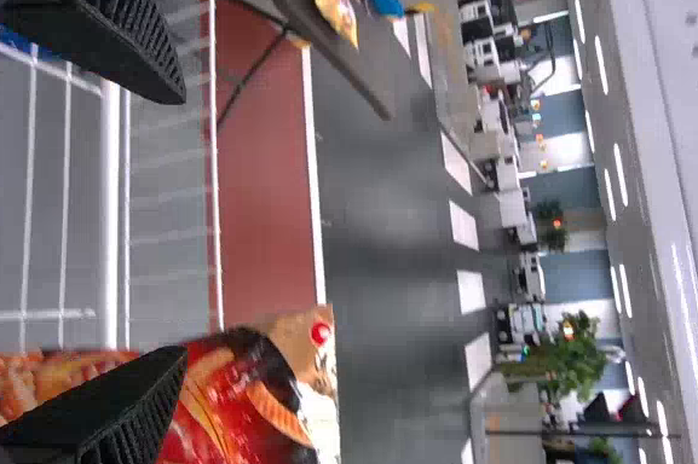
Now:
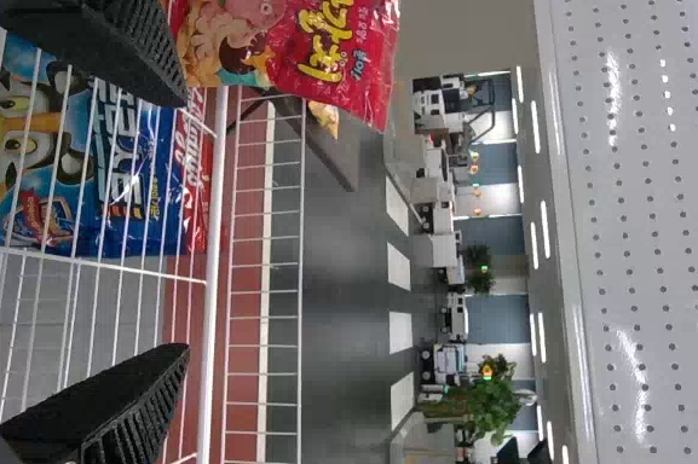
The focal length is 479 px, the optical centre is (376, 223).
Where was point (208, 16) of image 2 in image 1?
out of view
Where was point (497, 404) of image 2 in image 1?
[582, 361]
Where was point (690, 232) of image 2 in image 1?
out of view
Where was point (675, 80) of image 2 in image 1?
out of view
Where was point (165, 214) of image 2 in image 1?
hidden
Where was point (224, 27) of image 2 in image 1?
out of view
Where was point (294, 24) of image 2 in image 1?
out of view
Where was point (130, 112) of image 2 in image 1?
out of view
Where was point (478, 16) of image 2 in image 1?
out of view
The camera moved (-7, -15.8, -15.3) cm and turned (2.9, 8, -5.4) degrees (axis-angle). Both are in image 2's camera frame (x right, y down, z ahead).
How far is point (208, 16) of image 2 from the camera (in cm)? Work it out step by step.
In image 1: out of view, so can't triangulate
Estimated depth ≈ 43.4 cm
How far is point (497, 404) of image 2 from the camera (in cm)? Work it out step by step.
In image 1: (582, 361)
Lens distortion: small
Corrected for the turn = (582, 361) rotated by (-2.9, -8, 5.4) degrees = (495, 396)
Disparity in y = 396 - 404 = -8 px, too small to triangulate
Estimated depth ≈ 707.5 cm
